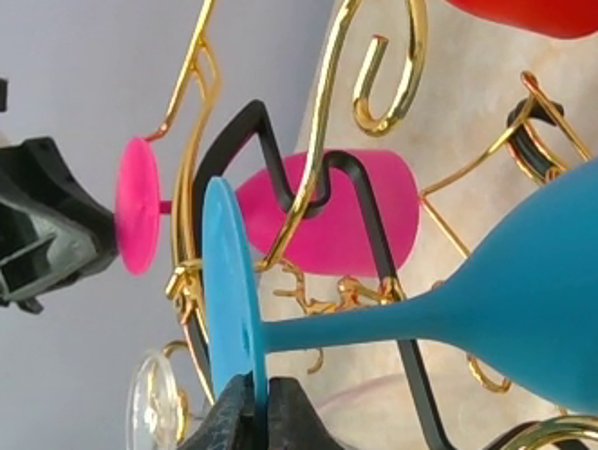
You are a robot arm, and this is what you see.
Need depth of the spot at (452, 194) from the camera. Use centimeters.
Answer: 58.9 cm
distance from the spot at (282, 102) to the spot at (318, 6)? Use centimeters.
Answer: 11.8 cm
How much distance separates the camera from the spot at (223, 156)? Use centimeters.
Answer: 28.6 cm
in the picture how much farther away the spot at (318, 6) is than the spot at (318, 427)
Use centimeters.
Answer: 73.8 cm
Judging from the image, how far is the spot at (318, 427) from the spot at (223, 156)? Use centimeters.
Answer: 19.1 cm
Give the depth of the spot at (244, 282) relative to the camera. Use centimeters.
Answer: 13.5 cm
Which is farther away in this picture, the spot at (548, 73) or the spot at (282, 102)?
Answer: The spot at (282, 102)
